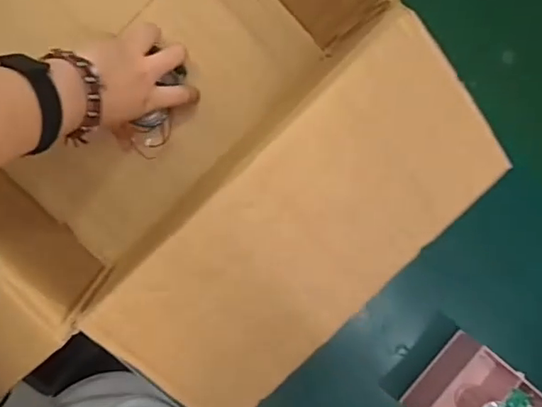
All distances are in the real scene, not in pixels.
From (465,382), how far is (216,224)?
1.238 feet

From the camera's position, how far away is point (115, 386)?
1.771 feet

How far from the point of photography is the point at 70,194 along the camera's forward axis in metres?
0.517

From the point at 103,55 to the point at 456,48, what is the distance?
1.208 feet

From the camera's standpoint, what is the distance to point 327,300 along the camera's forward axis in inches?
15.92

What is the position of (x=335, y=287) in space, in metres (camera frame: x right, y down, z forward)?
(0.046, 0.062, 0.406)

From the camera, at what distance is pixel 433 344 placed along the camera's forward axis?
598 mm

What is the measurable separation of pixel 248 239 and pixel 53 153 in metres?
0.244

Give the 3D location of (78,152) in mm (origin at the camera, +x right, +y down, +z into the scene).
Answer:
(-185, -49, 514)

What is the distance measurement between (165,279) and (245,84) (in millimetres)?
233

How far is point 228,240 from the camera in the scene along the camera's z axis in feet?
1.200

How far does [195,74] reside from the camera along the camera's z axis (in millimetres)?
519

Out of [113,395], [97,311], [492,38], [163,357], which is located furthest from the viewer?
[492,38]

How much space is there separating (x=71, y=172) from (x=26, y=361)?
0.210m

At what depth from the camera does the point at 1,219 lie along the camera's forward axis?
447 mm

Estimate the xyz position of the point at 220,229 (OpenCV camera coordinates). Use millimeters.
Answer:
(-34, 17, 363)

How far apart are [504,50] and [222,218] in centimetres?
39.6

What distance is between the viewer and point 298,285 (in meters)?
0.393

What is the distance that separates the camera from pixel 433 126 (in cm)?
39.2

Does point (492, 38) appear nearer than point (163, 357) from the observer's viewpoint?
No

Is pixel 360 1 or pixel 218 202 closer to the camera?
pixel 218 202

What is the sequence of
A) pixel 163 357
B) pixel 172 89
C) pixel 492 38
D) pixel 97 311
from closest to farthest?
pixel 97 311
pixel 163 357
pixel 172 89
pixel 492 38

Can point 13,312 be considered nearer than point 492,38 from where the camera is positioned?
Yes
